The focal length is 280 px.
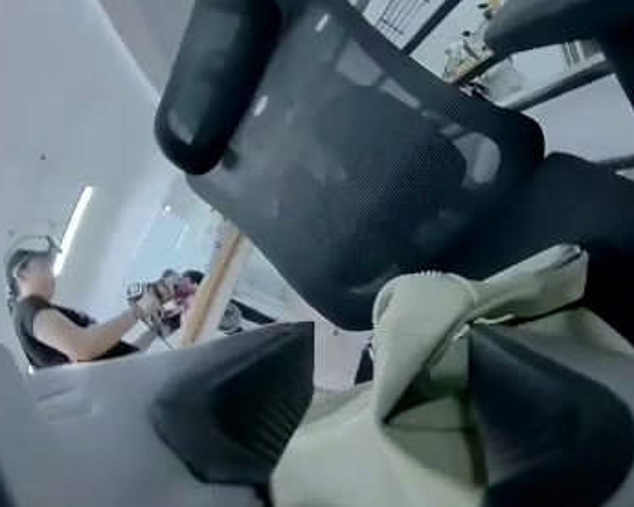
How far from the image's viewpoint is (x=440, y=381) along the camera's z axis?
0.101 metres

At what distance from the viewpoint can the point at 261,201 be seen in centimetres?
51.0

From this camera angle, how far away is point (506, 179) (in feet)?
0.962

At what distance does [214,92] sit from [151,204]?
14.747 ft

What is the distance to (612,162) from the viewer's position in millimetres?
372

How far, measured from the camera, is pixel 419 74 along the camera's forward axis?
27.6 cm

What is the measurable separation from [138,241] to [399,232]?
4.870 m

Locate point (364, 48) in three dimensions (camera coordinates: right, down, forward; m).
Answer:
(0.052, -0.270, 0.301)

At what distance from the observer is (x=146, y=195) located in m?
4.107

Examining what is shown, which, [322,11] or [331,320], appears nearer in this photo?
[322,11]

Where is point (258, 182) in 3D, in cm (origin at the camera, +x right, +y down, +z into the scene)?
(-10.9, -12.4, 50.1)

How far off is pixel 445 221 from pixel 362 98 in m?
0.211

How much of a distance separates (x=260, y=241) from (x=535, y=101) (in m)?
0.756

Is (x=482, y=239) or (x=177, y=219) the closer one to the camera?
(x=482, y=239)

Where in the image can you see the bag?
(388, 473)

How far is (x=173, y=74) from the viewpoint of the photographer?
44.9 cm

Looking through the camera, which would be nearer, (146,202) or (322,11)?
(322,11)

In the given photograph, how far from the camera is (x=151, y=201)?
13.778 feet
